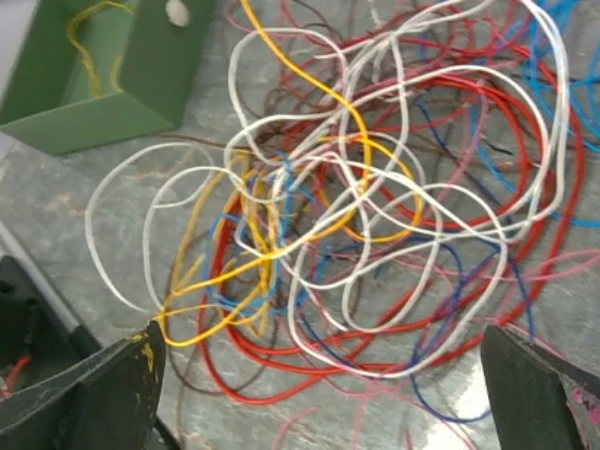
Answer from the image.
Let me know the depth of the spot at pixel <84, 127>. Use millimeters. 515 millimeters
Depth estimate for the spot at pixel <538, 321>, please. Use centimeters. 26.8 centimeters
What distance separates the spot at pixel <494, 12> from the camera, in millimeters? 353 millimeters
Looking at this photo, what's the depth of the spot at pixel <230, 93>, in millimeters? 471 millimeters
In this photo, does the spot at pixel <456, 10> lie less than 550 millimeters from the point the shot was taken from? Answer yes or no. yes
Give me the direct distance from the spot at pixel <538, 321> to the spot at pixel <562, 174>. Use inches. 2.9 inches
